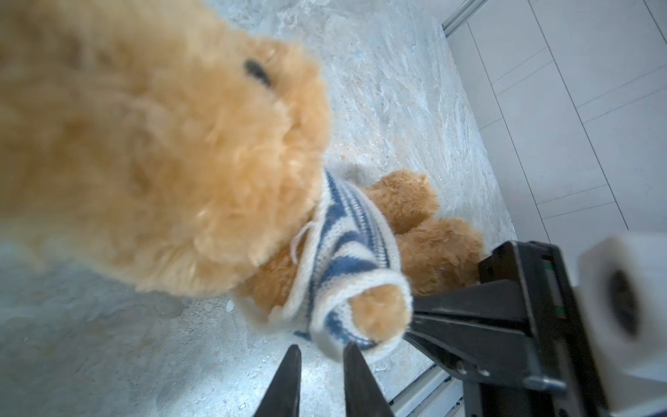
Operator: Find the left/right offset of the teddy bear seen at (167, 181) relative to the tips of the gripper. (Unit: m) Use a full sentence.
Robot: To be in line with the teddy bear seen at (167, 181), the fingertips should slide 0.036 m left.
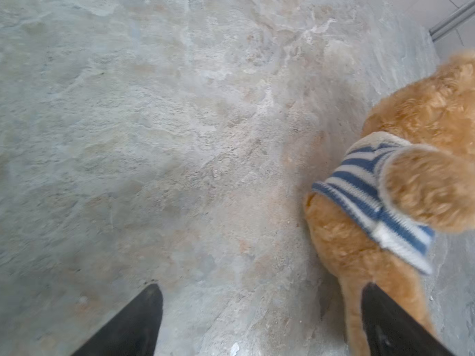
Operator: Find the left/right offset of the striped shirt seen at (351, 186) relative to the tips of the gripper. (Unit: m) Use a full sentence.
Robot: To be in line with the striped shirt seen at (351, 186), the fingertips should slide 0.079 m right.
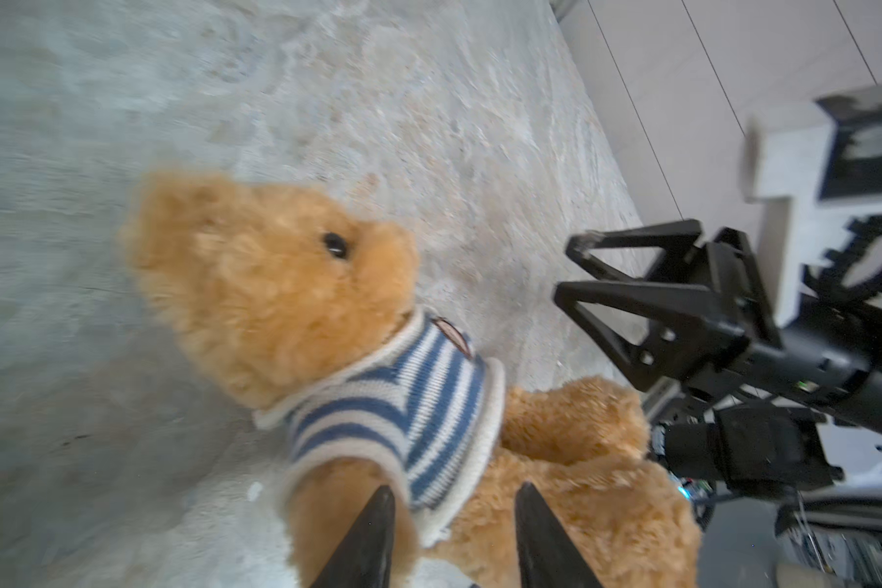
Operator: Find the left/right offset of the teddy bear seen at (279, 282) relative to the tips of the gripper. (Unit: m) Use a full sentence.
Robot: To be in line with the teddy bear seen at (279, 282), the fingertips should slide 0.070 m left.
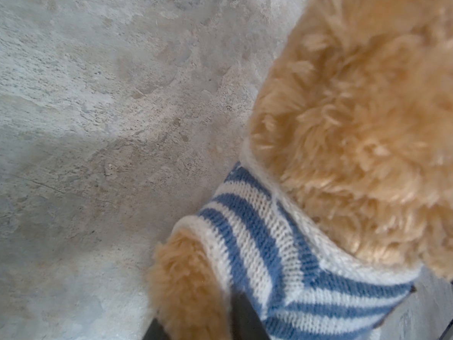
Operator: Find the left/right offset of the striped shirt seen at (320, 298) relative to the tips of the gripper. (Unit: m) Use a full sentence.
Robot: To be in line with the striped shirt seen at (320, 298), the fingertips should slide 0.044 m right.
